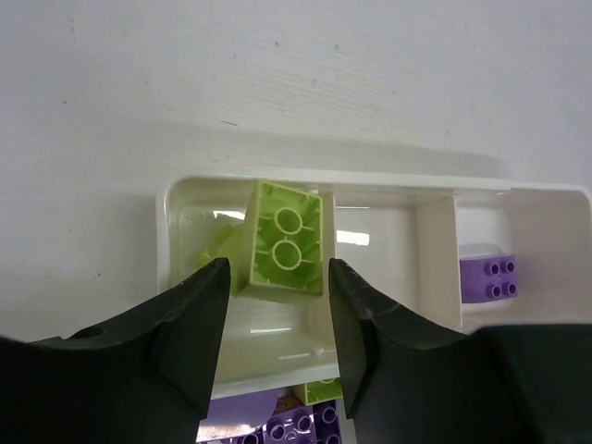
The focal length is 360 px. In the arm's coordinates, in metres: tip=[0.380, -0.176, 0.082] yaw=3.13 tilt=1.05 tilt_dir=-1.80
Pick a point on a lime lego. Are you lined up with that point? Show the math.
Lime lego: at (285, 240)
Going straight down, the gripper lands at: (284, 266)
Error right in the image ≈ -0.002 m
Error up in the image ≈ 0.010 m
Image right, in the arm's axes = (cos(yaw), sin(yaw)) = (cos(3.13), sin(3.13)) = (-1.000, 0.012)
Image up, in the arm's axes = (-sin(yaw), cos(yaw)) = (-0.012, -1.000)
Move = error right × image right + error up × image up = -0.002 × (-1.000, 0.012) + 0.010 × (-0.012, -1.000) = (0.002, -0.010) m
Target = tip + move = (0.380, -0.176) + (0.002, -0.010) = (0.382, -0.186) m
Distance to move = √(0.002² + (-0.010)²) = 0.010 m
Lined up (within 0.02 m)? 0.010 < 0.02, so yes
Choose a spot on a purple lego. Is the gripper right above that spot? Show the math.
Purple lego: at (488, 273)
Going straight down, the gripper lands at: (284, 266)
Error right in the image ≈ 0.174 m
Error up in the image ≈ -0.004 m
Image right, in the arm's axes = (cos(yaw), sin(yaw)) = (cos(3.13), sin(3.13)) = (-1.000, 0.012)
Image up, in the arm's axes = (-sin(yaw), cos(yaw)) = (-0.012, -1.000)
Move = error right × image right + error up × image up = 0.174 × (-1.000, 0.012) + (-0.004) × (-0.012, -1.000) = (-0.174, 0.006) m
Target = tip + move = (0.380, -0.176) + (-0.174, 0.006) = (0.206, -0.170) m
Distance to move = √((-0.174)² + 0.006²) = 0.174 m
Lined up (within 0.02 m)? 0.174 ≥ 0.02, so no
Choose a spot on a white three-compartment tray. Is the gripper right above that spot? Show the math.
White three-compartment tray: at (370, 178)
Going straight down, the gripper lands at: (284, 266)
Error right in the image ≈ 0.051 m
Error up in the image ≈ 0.046 m
Image right, in the arm's axes = (cos(yaw), sin(yaw)) = (cos(3.13), sin(3.13)) = (-1.000, 0.012)
Image up, in the arm's axes = (-sin(yaw), cos(yaw)) = (-0.012, -1.000)
Move = error right × image right + error up × image up = 0.051 × (-1.000, 0.012) + 0.046 × (-0.012, -1.000) = (-0.052, -0.045) m
Target = tip + move = (0.380, -0.176) + (-0.052, -0.045) = (0.328, -0.221) m
Distance to move = √((-0.052)² + (-0.045)²) = 0.069 m
Lined up (within 0.02 m)? 0.069 ≥ 0.02, so no
